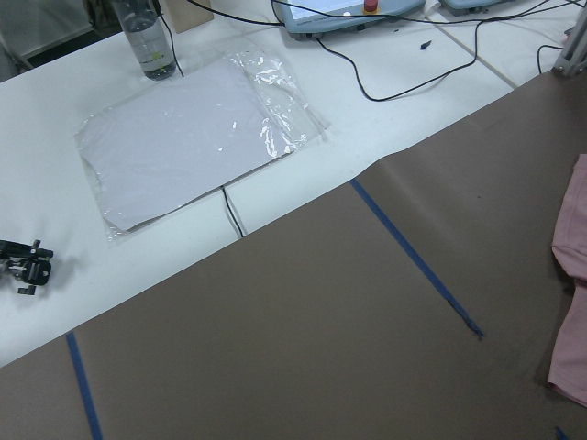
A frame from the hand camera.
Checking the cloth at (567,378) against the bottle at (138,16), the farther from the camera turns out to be the bottle.
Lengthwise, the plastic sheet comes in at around 405 mm.
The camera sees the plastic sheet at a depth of 770 mm.
